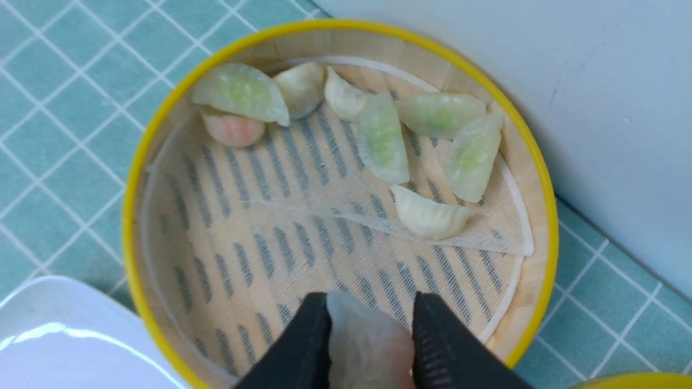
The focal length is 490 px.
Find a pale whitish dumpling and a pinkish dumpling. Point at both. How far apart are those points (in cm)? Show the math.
Pale whitish dumpling: at (236, 89), depth ≈ 30.9 cm
Pinkish dumpling: at (236, 130), depth ≈ 31.9 cm
Difference in the image plane ≈ 2.4 cm
Depth difference = 31.9 - 30.9 = 1.0 cm
Distance = √(difference in the image plane² + depth difference²) = √(2.4² + 1.0²) = 2.6 cm
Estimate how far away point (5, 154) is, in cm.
32.7
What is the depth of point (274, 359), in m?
0.087
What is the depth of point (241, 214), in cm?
32.3
